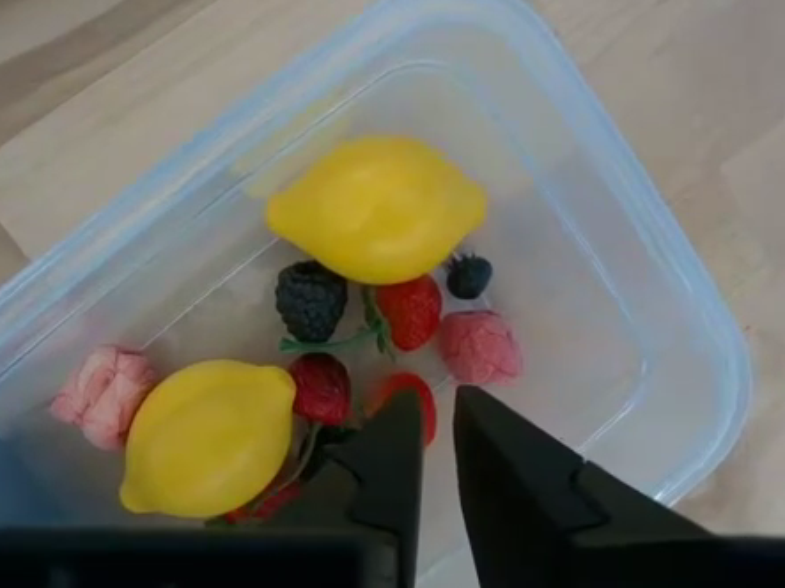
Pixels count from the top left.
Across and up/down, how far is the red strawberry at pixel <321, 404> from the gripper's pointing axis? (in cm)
2.5 left, then 3.4 down
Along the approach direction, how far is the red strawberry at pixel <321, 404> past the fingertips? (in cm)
6.2
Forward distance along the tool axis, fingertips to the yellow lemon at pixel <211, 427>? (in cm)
4.2
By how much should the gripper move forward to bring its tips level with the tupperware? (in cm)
10.9
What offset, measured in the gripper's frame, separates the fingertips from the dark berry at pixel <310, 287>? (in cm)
2.8 left, then 0.2 up, then 7.1 forward
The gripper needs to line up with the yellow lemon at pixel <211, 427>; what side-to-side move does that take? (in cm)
5.4 left
